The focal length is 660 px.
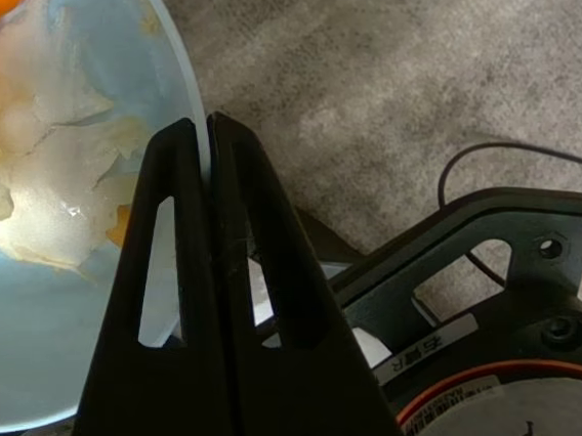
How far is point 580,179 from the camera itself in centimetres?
80.3

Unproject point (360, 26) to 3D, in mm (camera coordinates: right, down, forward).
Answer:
(69, -198, 697)

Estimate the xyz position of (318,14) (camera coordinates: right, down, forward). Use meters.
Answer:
(0.027, -0.209, 0.686)

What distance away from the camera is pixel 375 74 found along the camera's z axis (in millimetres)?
721

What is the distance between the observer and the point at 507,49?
0.726 m

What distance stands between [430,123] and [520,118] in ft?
0.302

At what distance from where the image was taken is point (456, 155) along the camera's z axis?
0.773 meters

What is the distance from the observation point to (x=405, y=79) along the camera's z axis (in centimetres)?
72.7

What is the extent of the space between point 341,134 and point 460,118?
0.125 metres

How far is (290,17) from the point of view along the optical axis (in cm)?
68.3

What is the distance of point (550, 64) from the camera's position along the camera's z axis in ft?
2.426

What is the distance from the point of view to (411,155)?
76.7 centimetres

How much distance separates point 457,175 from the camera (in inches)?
30.86

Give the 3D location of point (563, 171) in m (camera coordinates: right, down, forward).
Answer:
(0.291, -0.053, 0.797)
